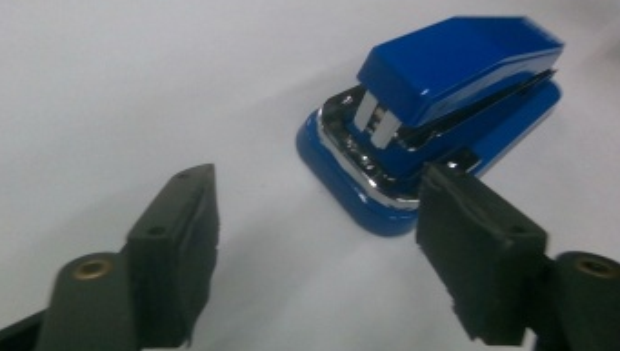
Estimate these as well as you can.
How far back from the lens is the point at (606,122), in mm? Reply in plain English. Depth: 212 mm.
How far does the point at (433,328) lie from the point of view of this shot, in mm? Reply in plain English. Its depth is about 130 mm.
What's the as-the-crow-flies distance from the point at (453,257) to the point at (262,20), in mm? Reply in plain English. It's about 158 mm.
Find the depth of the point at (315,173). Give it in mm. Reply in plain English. The depth is 152 mm.
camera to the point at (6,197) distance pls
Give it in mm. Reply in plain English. It's 121 mm away.
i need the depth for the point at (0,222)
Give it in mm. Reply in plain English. I'd estimate 116 mm.
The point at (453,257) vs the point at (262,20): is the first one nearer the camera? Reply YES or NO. YES
